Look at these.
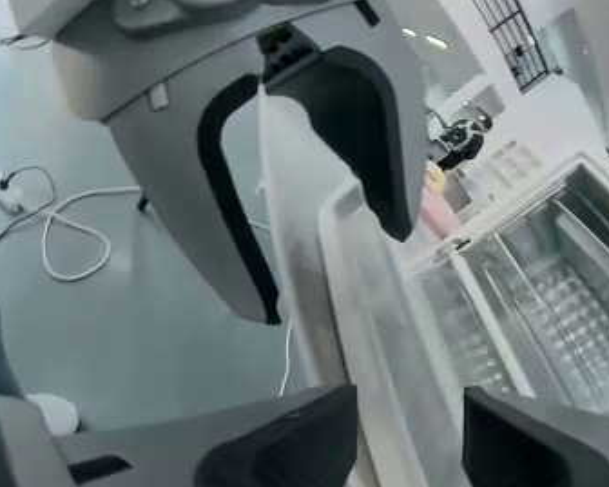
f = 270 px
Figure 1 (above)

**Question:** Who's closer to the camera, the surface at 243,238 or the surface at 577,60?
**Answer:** The surface at 243,238.

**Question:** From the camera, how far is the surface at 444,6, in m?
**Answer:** 3.30 m.

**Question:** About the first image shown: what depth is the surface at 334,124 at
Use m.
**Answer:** 0.14 m.

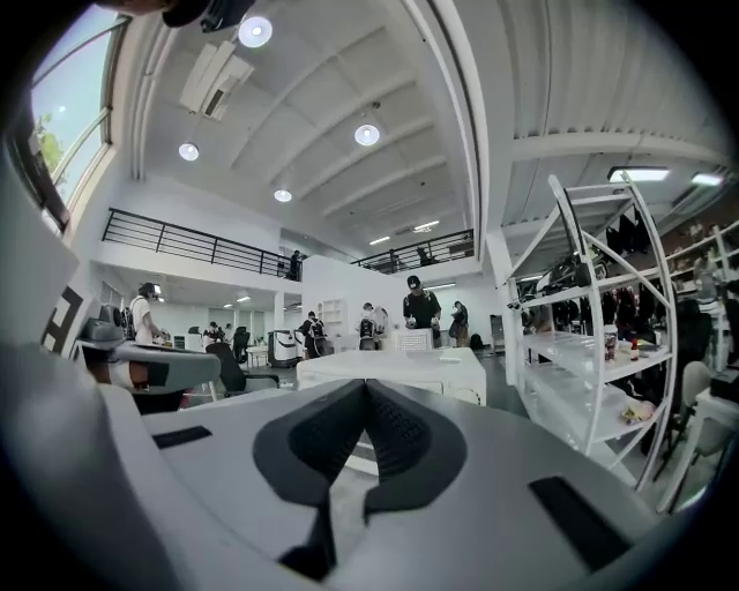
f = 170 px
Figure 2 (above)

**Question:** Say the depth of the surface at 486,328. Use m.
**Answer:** 4.99 m.

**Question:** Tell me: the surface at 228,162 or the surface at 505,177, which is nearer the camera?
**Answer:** The surface at 505,177.

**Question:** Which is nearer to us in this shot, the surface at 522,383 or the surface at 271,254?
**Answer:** The surface at 522,383.

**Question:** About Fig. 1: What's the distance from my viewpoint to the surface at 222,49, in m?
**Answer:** 0.10 m.

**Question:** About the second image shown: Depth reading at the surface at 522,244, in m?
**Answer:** 2.90 m.

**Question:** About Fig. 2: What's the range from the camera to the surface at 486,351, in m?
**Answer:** 4.88 m.

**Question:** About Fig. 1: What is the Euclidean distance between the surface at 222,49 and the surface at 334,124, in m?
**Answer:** 0.07 m.

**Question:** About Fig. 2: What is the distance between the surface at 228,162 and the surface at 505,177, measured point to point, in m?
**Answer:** 6.87 m.

